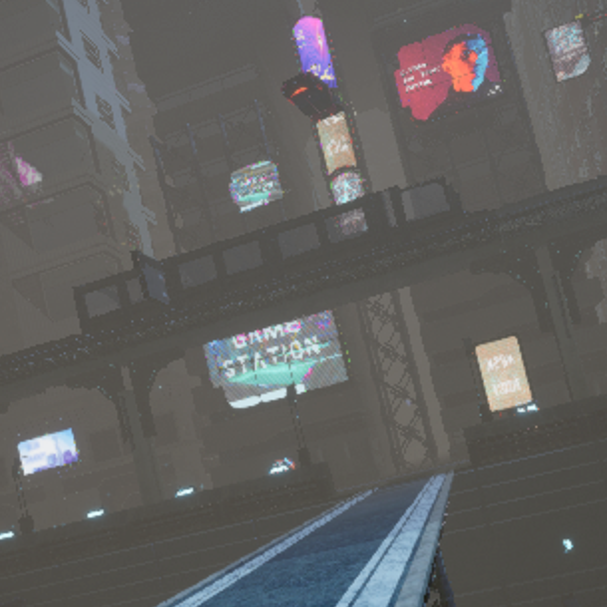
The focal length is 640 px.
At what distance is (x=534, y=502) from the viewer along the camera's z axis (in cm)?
2954

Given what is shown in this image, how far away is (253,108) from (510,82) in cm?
1758

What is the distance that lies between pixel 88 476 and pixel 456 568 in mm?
33881

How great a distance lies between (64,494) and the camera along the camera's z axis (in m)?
52.4

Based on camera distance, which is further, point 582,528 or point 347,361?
point 347,361

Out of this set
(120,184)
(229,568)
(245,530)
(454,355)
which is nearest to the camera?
(229,568)

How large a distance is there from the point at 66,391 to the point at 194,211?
18.5 meters

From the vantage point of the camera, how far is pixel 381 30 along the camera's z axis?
47829mm

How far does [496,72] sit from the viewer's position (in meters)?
43.9

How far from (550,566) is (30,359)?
31147 millimetres

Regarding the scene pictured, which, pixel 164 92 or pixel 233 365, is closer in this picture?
pixel 233 365

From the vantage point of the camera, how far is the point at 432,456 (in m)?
41.8

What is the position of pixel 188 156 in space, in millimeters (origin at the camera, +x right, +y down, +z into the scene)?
(-8410, -10355, 51445)

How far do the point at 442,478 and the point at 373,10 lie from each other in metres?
36.1

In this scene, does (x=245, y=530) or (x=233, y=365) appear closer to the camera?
(x=245, y=530)

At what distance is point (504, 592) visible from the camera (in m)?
29.0

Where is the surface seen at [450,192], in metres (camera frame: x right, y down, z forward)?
(7.79, -5.48, 34.55)

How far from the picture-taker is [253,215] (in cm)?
4917

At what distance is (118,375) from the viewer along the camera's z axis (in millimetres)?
40616

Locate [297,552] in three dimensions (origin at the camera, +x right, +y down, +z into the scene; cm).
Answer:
(-13, 559, 1350)

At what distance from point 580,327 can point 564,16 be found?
3239 cm

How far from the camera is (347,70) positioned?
59.2 m

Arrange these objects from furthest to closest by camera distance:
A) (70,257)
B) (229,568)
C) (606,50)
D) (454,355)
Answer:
(70,257) > (606,50) > (454,355) > (229,568)
